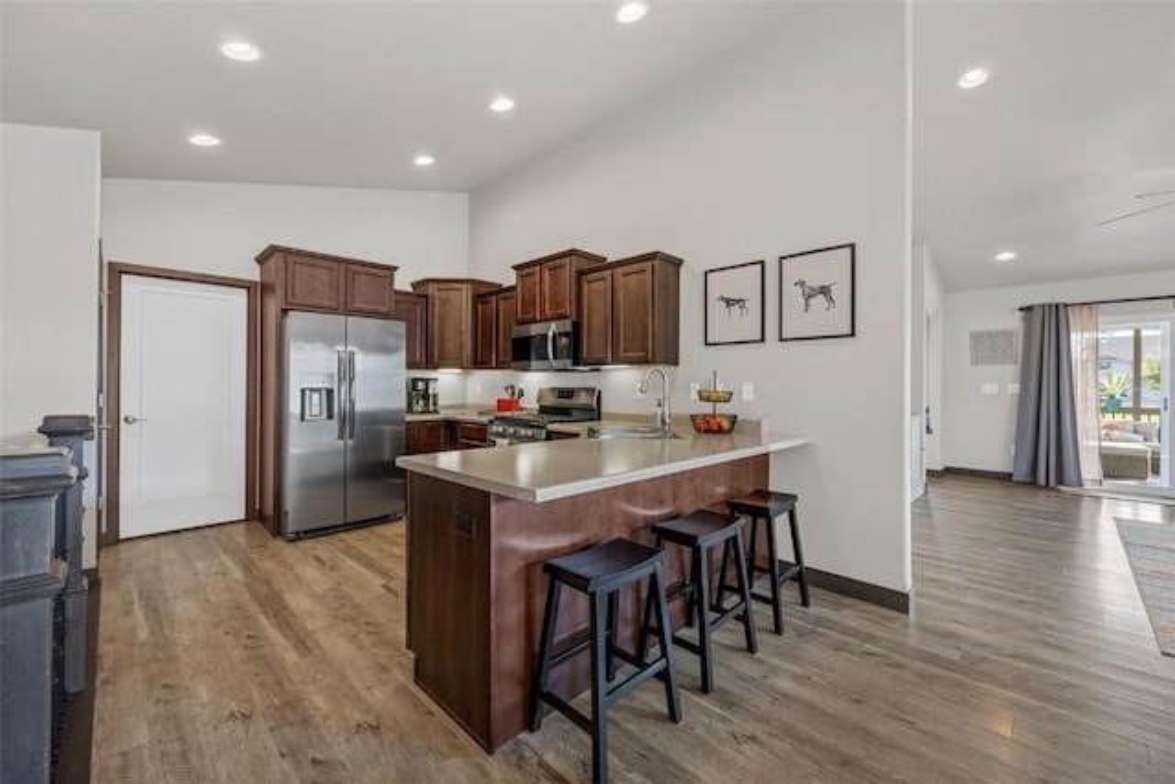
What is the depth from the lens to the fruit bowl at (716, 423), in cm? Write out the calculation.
Edge pixels: (690, 421), (736, 422)
Actual size across the view ≈ 29.8 cm
Apparent size = √((736 − 690)² + (422 − 421)²) = 46 px
Focal length ≈ 530 px
Depth = focal length × actual size / apparent size = 530 × 29.8 / 46 = 343.3 cm
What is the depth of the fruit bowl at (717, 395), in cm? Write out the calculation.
Edge pixels: (697, 395), (732, 397)
Actual size across the view ≈ 22.8 cm
Apparent size = √((732 − 697)² + (397 − 395)²) = 35 px
Depth = focal length × actual size / apparent size = 530 × 22.8 / 35 = 345.3 cm
